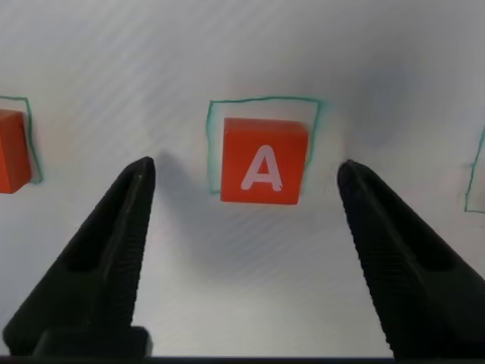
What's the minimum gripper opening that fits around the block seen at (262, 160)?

0.030 m

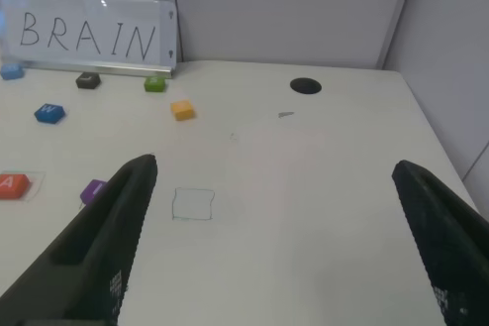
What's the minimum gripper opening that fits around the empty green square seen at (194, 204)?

0.048 m

